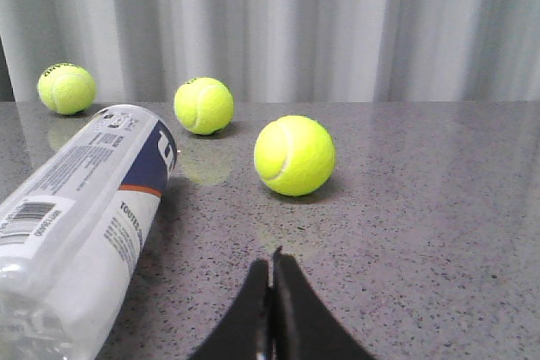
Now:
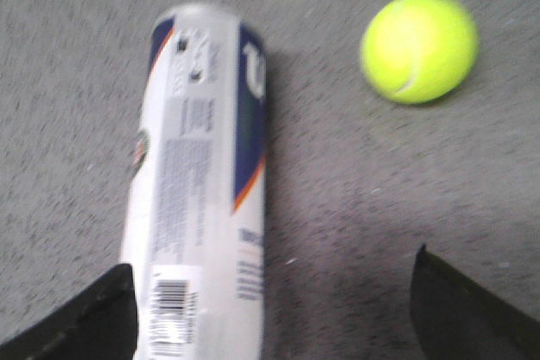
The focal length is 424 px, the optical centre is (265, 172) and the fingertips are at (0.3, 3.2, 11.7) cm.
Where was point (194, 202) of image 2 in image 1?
[84, 171]
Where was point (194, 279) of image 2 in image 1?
[63, 204]
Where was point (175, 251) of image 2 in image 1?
[52, 189]
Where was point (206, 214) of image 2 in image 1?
[93, 177]
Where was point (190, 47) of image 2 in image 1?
[115, 117]
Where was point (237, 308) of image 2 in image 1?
[100, 241]
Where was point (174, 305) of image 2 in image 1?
[33, 213]
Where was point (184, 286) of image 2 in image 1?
[50, 205]
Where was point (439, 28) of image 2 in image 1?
[308, 133]
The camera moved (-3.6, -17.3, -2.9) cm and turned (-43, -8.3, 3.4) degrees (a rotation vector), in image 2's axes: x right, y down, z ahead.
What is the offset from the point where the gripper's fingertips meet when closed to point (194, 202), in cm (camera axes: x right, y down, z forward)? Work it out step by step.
In image 1: (84, 171)
Lens distortion: small
Without the rotation = (84, 171) rotated by (43, 8.3, -3.4) degrees = (96, -197)
Shift in y = -197 - 202 = -399 px
Pixels from centre = -197 - 172 = -369 px
Depth = (focal length × move down - pixels from centre × move ahead) / shift = (424 × (-17.3) - (-369) × (-2.9)) / (-399) = (-7335.2 - 1070.1) / (-399) = -8405.3 / (-399) = 21.1 cm
Right of the camera = (x - centre x) × depth / focal length = (194 - 265) × 21.1 / 424 = -3.5 cm
Down from the camera = (y - centre y) × depth / focal length = (202 - 172) × 21.1 / 424 = 1.5 cm
From the fingertips = (right, down, depth) - fingertips = (-3.5, 1.5, 21.1) - (0.3, 3.2, 11.7) = (-3.8, -1.7, 9.4) cm
Is that point where the fingertips would close? no
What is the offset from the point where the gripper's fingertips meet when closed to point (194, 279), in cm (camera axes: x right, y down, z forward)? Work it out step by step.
In image 1: (63, 204)
Lens distortion: small
Without the rotation = (63, 204) rotated by (43, 8.3, -3.4) degrees = (88, -143)
Shift in y = -143 - 279 = -422 px
Pixels from centre = -143 - 172 = -315 px
Depth = (focal length × move down - pixels from centre × move ahead) / shift = (424 × (-17.3) - (-315) × (-2.9)) / (-422) = (-7335.2 - 913.5) / (-422) = -8248.7 / (-422) = 19.5 cm
Right of the camera = (x - centre x) × depth / focal length = (194 - 265) × 19.5 / 424 = -3.3 cm
Down from the camera = (y - centre y) × depth / focal length = (279 - 172) × 19.5 / 424 = 4.9 cm
From the fingertips = (right, down, depth) - fingertips = (-3.3, 4.9, 19.5) - (0.3, 3.2, 11.7) = (-3.6, 1.7, 7.8) cm
Is that point where the fingertips would close? no
